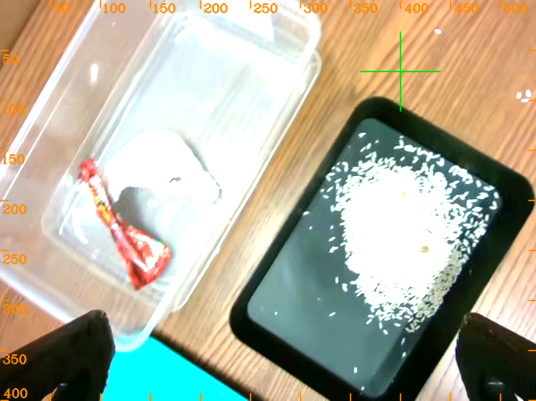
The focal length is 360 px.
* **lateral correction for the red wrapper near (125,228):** left
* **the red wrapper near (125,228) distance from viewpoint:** 364 mm
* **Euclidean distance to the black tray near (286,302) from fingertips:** 295 mm
